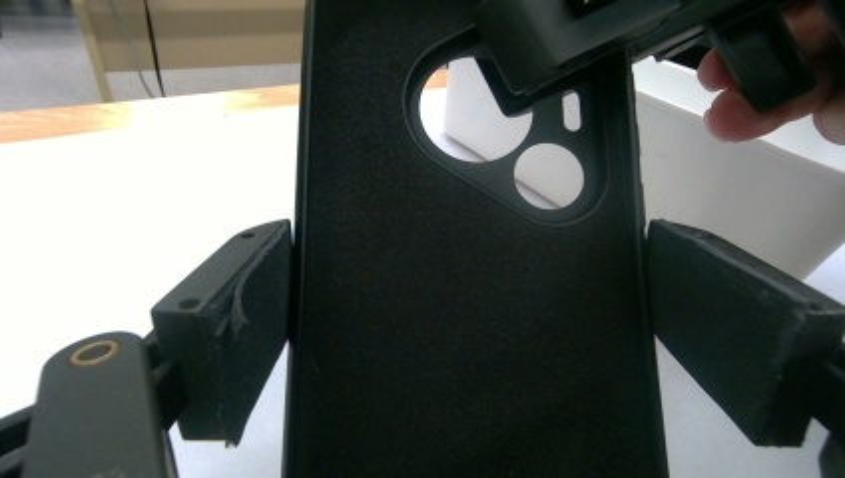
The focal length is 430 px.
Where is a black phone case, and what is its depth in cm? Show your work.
Position in the image: (473, 369)
Endpoints: (295, 239), (642, 239)
Size in the image = 642 − 295 = 347 px
Real size ≈ 7.3 cm
Distance from the camera = focal length × real size / size in the image = 430 × 7.3 / 347 = 9.0 cm
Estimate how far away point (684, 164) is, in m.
0.228
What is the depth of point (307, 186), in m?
0.093
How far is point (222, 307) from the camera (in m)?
0.063
